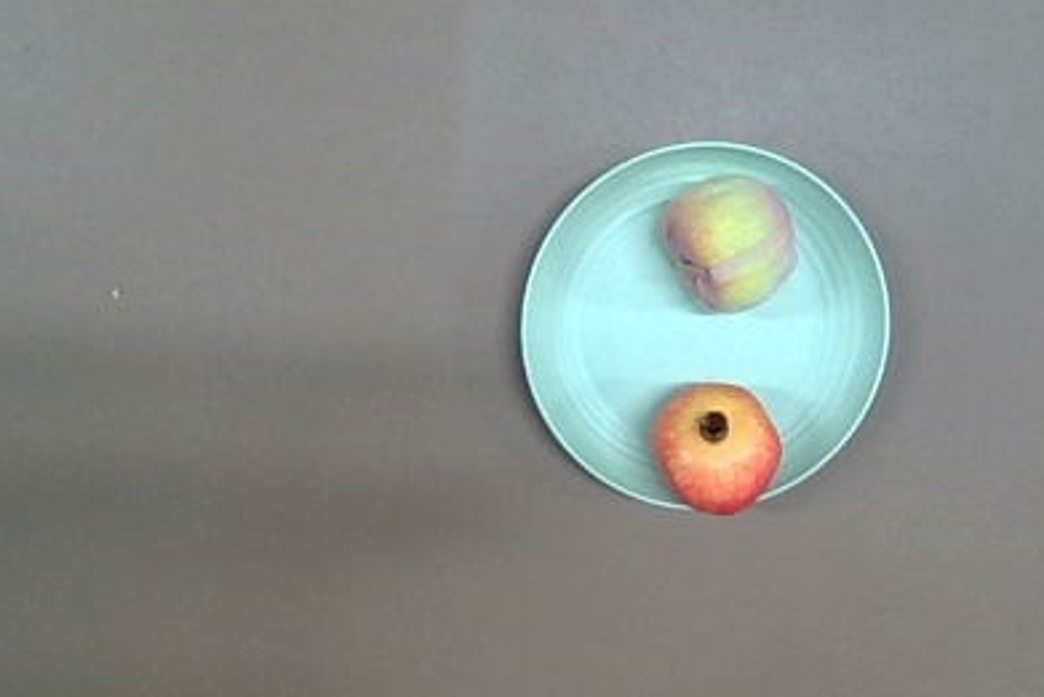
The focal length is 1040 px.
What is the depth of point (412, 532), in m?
0.672
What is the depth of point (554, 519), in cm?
67.2
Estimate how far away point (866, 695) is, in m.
0.696
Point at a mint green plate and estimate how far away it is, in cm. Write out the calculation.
Position in the image: (618, 335)
Opposite edges: (521, 344), (887, 300)
Size in the image = √((887 - 521)² + (344 - 300)²) = 369 px
Real size ≈ 22.7 cm
Depth = focal length · real size / size in the image = 1040 · 22.7 / 369 = 64.0 cm
